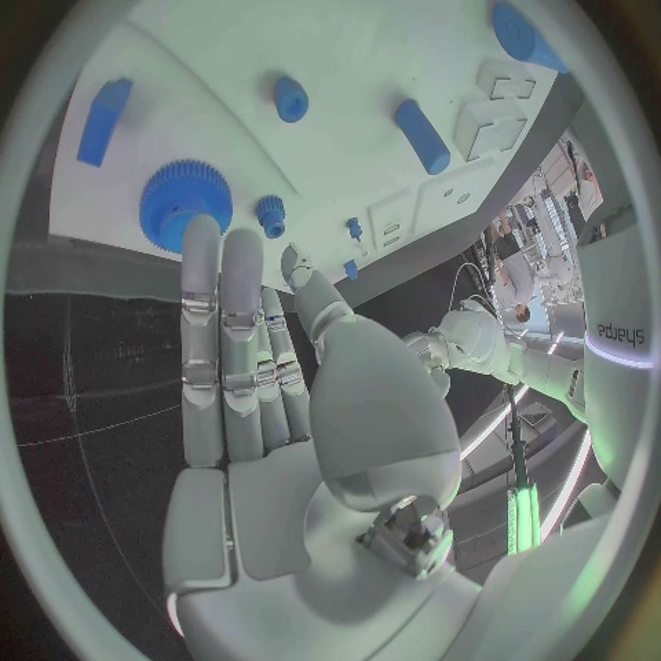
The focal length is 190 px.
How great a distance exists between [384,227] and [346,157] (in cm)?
12.8

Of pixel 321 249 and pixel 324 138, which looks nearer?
pixel 324 138

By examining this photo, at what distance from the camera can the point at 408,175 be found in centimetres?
14.5

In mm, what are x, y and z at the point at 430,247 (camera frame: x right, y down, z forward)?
(250, -156, 379)

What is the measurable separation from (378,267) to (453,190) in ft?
0.700

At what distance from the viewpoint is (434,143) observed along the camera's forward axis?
0.230 ft

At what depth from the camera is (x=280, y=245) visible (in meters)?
0.185

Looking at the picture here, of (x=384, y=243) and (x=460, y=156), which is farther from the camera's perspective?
(x=384, y=243)

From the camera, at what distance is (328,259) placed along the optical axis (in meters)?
0.263

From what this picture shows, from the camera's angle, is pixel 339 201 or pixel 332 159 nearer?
pixel 332 159

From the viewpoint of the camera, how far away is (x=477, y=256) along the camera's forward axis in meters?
0.645

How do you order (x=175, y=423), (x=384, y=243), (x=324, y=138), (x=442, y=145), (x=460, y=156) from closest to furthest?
(x=442, y=145) → (x=324, y=138) → (x=460, y=156) → (x=384, y=243) → (x=175, y=423)

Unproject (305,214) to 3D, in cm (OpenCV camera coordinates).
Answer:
(-1.7, -8.5, 15.7)

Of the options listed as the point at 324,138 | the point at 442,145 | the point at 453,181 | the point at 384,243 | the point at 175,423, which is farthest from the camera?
the point at 175,423

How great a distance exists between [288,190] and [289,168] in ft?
0.070

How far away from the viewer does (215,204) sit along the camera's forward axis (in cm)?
9.3

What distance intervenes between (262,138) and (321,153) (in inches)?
1.61

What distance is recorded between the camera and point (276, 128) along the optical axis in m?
0.076

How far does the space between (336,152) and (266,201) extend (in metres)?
0.058

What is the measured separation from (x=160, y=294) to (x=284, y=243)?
0.147 meters

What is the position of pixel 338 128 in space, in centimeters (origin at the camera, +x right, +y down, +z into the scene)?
(0.9, -9.8, 8.8)

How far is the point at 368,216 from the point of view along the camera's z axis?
0.644 feet

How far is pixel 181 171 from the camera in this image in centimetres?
6.8
